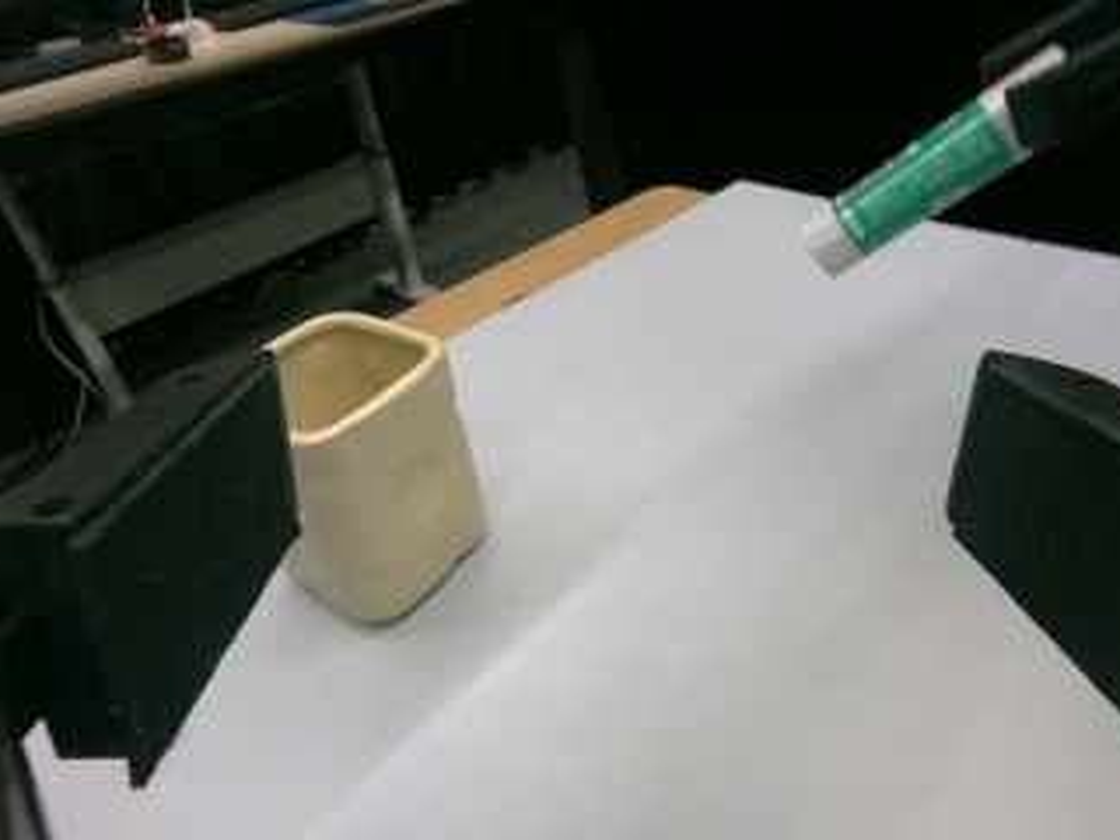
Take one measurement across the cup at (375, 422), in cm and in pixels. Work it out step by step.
Actual span ≈ 13.1 cm
Endpoints: (367, 317), (391, 617)
Apparent span = √((391 - 367)² + (617 - 317)²) = 301 px
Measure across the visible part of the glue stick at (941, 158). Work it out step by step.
Actual span ≈ 2.5 cm
Endpoints: (924, 134), (967, 194)
Apparent span = √((967 - 924)² + (194 - 134)²) = 74 px
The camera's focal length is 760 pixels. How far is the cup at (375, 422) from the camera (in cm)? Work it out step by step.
Distance from the camera = focal length × actual span / apparent span = 760 × 13.1 / 301 = 33.1 cm
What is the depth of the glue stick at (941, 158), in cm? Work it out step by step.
Distance from the camera = focal length × actual span / apparent span = 760 × 2.5 / 74 = 25.7 cm
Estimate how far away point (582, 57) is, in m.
1.530
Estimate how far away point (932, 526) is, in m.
0.341
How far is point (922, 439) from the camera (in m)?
0.388
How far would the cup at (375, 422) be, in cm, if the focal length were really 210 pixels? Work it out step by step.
Distance from the camera = focal length × actual span / apparent span = 210 × 13.1 / 301 = 9.1 cm
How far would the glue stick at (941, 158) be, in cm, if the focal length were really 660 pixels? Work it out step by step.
Distance from the camera = focal length × actual span / apparent span = 660 × 2.5 / 74 = 22.3 cm
